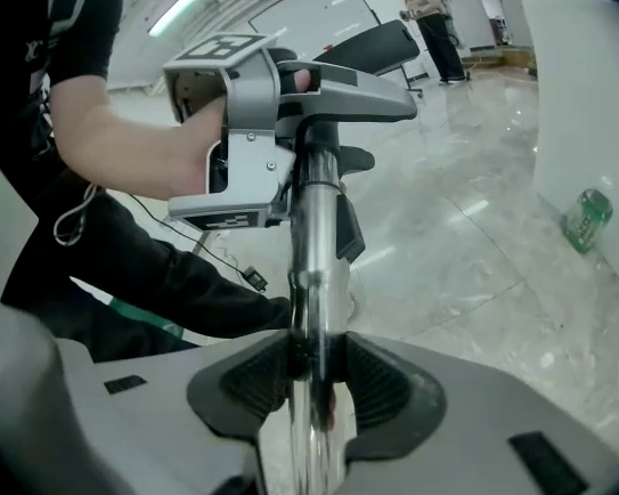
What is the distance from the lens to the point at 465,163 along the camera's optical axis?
550 millimetres

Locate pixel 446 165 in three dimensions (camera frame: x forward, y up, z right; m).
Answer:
(0.609, 0.373, 0.619)

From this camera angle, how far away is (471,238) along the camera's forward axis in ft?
1.272

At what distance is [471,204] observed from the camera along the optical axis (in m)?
0.441

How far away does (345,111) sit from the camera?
10.9 centimetres

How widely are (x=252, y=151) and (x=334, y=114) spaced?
69 mm

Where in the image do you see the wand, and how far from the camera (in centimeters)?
[314, 251], 11.3 centimeters

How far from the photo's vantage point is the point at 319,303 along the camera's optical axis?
104 millimetres

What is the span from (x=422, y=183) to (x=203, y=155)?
2.610 feet

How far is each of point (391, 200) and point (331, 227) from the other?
67.1 cm

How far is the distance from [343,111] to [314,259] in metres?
0.113

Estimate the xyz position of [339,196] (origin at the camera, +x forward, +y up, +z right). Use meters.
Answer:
(0.121, 0.037, 0.021)

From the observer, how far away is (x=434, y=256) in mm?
431

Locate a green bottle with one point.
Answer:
[587,221]

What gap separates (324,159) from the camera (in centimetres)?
12.2

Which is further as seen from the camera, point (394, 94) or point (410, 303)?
point (410, 303)

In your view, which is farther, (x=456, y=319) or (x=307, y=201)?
(x=456, y=319)

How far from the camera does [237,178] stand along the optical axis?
0.102m

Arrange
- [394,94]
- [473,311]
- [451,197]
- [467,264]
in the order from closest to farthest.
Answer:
[394,94] < [473,311] < [467,264] < [451,197]
